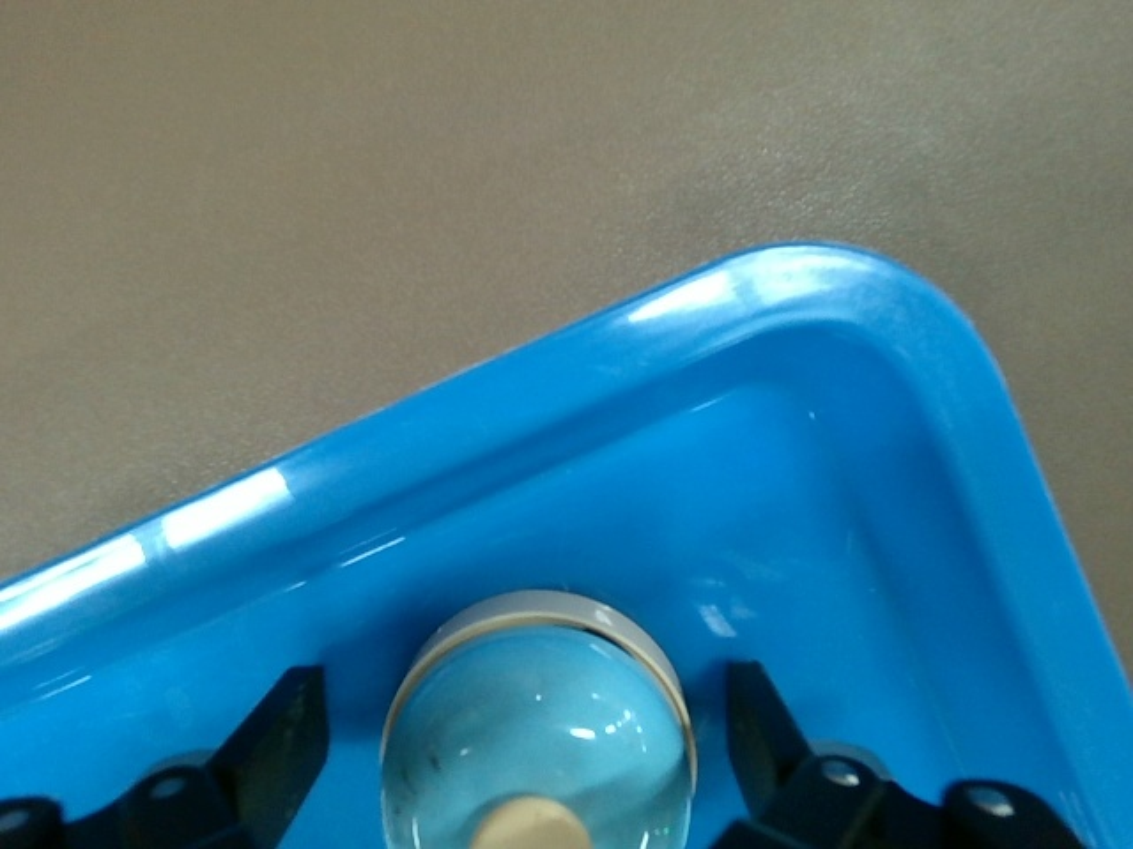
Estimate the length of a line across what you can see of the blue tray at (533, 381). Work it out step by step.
Real size: about 16.9 cm
Edges: (92, 546), (1068, 546)
Size in pixels = 1068 - 92 = 976 px
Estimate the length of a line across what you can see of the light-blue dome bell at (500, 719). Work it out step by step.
Real size: about 5.9 cm
Edges: (386, 719), (689, 719)
Size in pixels = 689 - 386 = 303 px
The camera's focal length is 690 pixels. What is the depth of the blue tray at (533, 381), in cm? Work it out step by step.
Distance = focal length * real size / size in pixels = 690 * 16.9 / 976 = 11.9 cm
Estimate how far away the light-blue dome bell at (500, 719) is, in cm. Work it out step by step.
Distance = focal length * real size / size in pixels = 690 * 5.9 / 303 = 13.4 cm
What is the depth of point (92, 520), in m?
0.15
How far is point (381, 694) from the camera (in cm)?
15.2
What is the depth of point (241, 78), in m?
0.15
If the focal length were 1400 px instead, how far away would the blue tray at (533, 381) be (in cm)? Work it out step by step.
Distance = focal length * real size / size in pixels = 1400 * 16.9 / 976 = 24.2 cm
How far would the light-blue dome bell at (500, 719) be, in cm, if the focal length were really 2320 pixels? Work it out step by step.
Distance = focal length * real size / size in pixels = 2320 * 5.9 / 303 = 45.2 cm
